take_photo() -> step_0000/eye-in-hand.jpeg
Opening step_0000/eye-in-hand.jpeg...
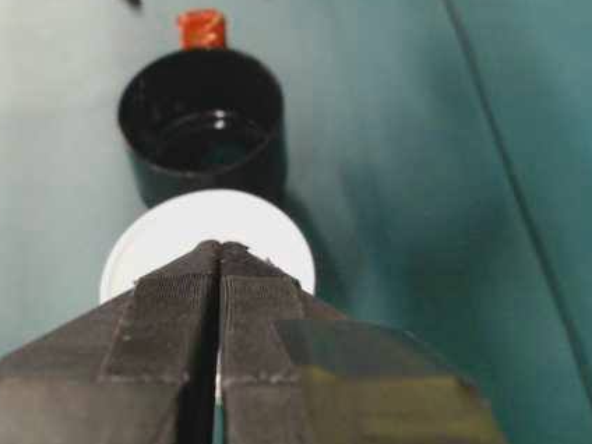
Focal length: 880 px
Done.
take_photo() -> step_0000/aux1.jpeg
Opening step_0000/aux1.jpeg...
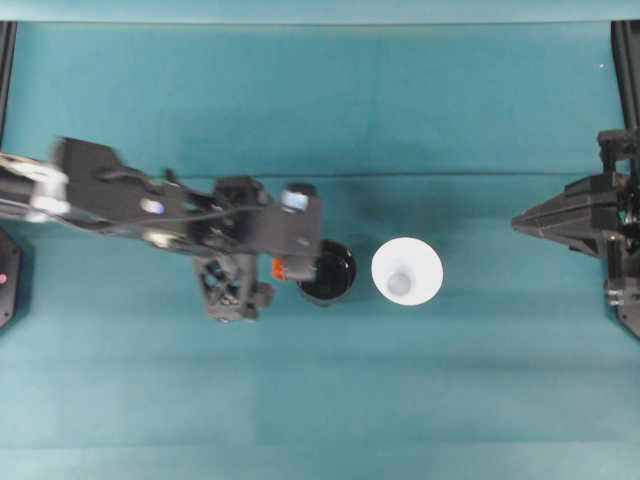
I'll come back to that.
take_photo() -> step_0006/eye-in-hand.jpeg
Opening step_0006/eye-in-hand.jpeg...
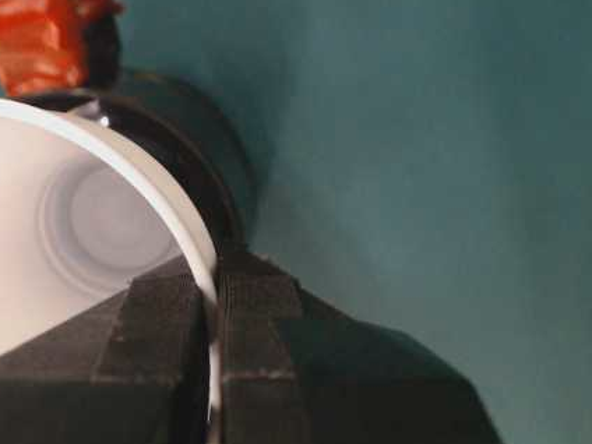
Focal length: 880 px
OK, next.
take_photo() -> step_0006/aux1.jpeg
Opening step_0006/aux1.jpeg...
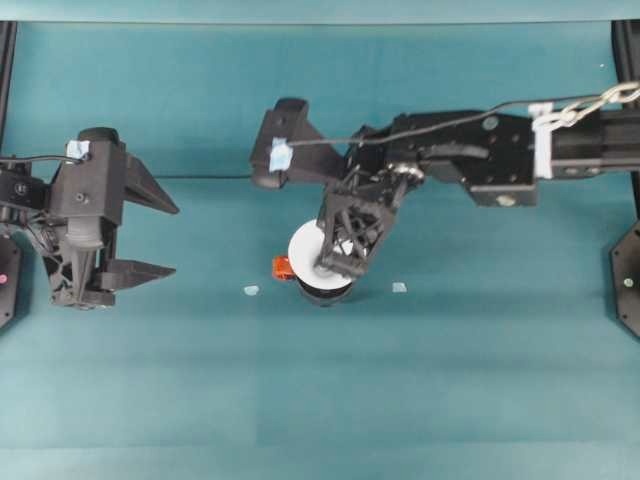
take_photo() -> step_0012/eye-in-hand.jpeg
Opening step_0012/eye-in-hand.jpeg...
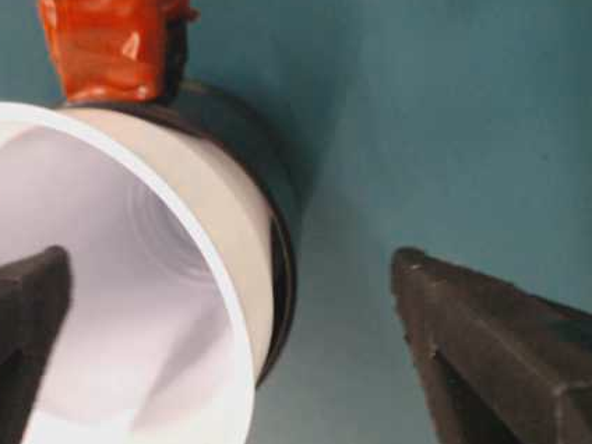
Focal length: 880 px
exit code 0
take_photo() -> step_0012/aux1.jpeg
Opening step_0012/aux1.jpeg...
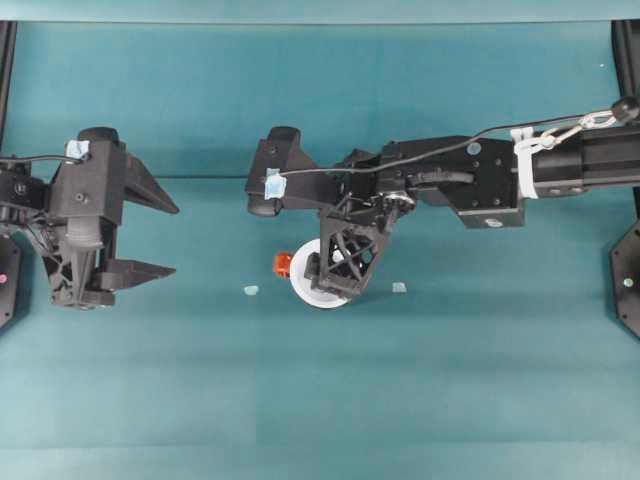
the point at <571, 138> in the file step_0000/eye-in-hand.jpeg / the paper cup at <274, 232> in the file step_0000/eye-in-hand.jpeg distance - 185 mm
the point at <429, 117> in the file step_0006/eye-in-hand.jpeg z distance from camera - 247 mm
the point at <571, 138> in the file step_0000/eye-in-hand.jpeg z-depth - 441 mm
